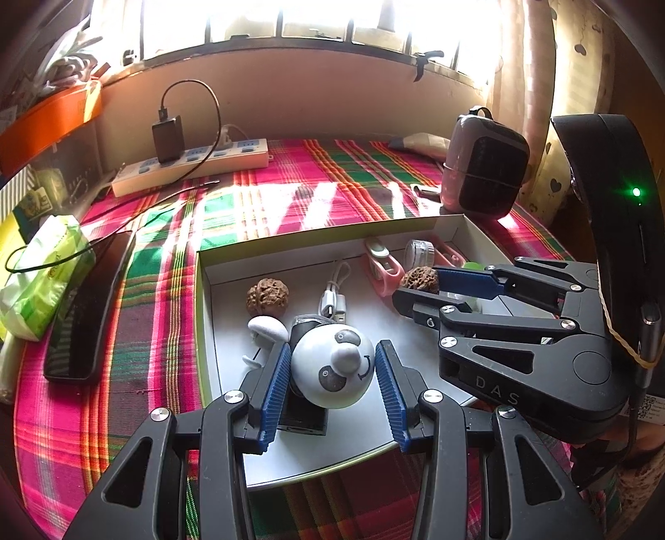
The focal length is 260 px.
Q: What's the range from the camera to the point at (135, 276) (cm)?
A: 17.9 cm.
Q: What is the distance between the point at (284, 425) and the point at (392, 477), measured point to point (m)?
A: 0.066 m.
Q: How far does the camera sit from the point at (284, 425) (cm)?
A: 11.5 cm.
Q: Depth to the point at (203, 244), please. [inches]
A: 8.3 in.
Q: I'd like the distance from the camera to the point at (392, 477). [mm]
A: 107 mm.
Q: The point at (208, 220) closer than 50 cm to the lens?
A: Yes.
